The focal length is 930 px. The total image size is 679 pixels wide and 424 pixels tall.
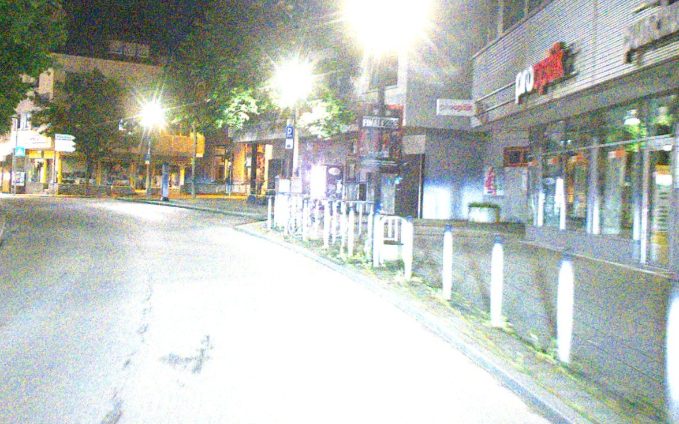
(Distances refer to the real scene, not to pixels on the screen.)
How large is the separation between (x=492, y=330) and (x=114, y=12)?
6740 centimetres

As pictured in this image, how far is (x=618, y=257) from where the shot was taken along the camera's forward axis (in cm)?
1856

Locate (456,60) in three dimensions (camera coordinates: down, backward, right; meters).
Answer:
(-5.39, -34.91, 4.37)

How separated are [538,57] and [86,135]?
4723 centimetres

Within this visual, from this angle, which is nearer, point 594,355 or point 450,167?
point 594,355

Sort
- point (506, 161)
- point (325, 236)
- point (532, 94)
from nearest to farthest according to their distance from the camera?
1. point (532, 94)
2. point (325, 236)
3. point (506, 161)

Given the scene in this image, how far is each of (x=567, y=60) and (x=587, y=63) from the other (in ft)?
2.15

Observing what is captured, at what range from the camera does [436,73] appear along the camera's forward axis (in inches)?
1361

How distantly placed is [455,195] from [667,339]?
26449 millimetres

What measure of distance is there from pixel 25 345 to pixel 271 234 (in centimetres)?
1513

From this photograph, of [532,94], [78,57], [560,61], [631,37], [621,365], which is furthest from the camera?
[78,57]

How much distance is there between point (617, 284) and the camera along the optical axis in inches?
538

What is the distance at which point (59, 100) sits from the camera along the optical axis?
65716 millimetres

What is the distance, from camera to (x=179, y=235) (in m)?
24.3

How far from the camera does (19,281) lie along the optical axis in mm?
13360

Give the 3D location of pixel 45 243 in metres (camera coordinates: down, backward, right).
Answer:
(0.69, -20.68, -6.60)

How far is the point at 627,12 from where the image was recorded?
46.2 feet

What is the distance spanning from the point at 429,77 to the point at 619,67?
795 inches

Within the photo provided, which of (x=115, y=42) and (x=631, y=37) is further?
(x=115, y=42)

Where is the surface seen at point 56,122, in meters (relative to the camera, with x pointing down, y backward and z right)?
(-5.77, -61.92, -19.11)

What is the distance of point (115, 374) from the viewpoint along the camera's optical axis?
24.5ft

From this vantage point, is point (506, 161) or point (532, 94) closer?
point (532, 94)

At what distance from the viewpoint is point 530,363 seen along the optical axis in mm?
7766
